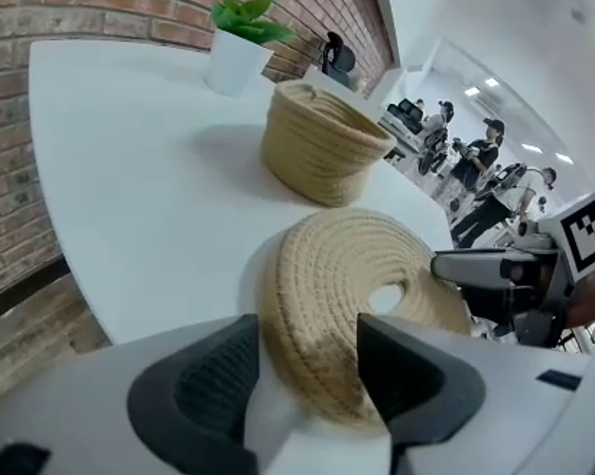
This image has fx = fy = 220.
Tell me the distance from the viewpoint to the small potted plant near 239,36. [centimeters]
24.9 centimeters

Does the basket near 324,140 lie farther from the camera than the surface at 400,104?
no

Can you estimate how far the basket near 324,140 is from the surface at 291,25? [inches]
37.2 inches

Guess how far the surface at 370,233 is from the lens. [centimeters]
19.8 centimeters

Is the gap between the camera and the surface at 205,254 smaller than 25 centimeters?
yes

